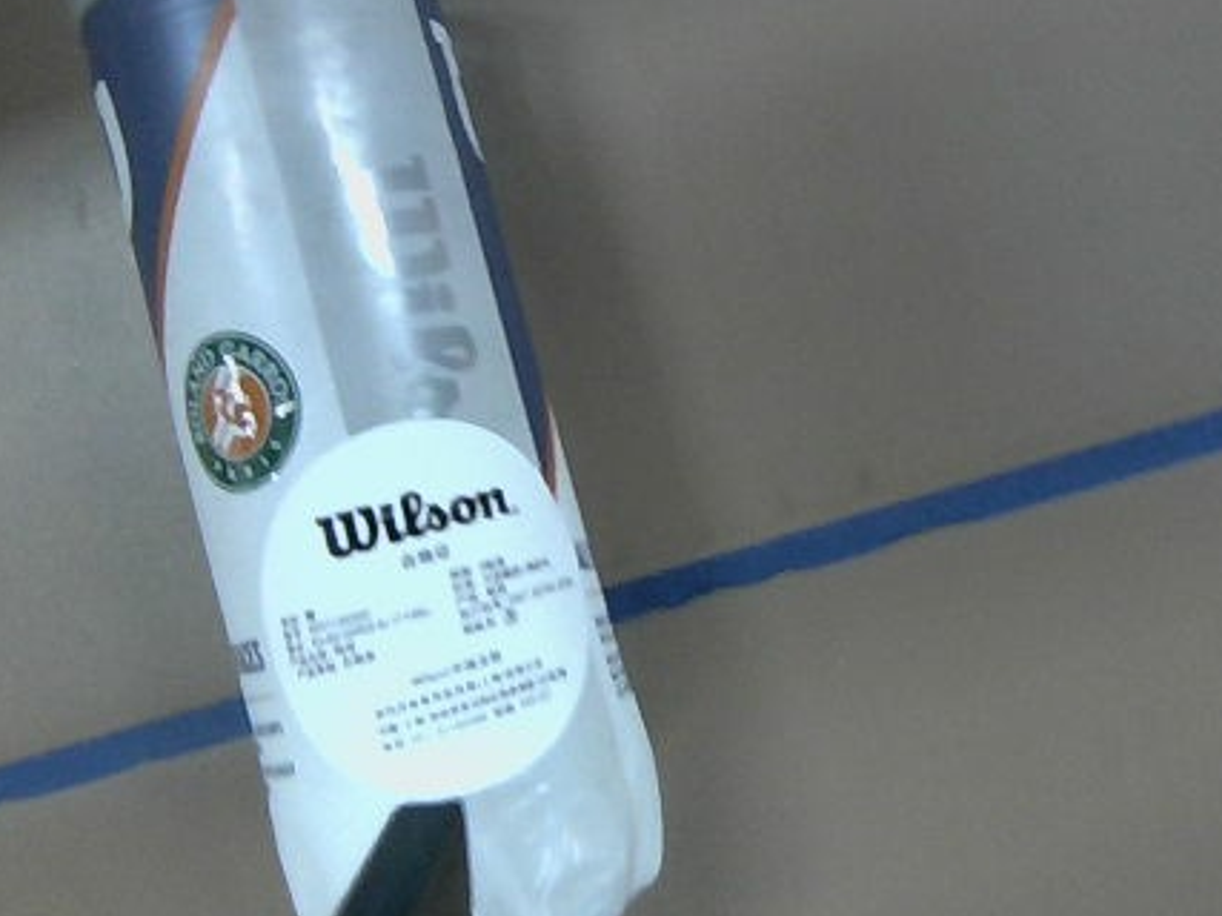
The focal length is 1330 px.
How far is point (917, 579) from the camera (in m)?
0.318
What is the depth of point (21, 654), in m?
0.314
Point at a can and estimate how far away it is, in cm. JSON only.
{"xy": [413, 616], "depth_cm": 24.1}
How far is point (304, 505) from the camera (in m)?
0.243
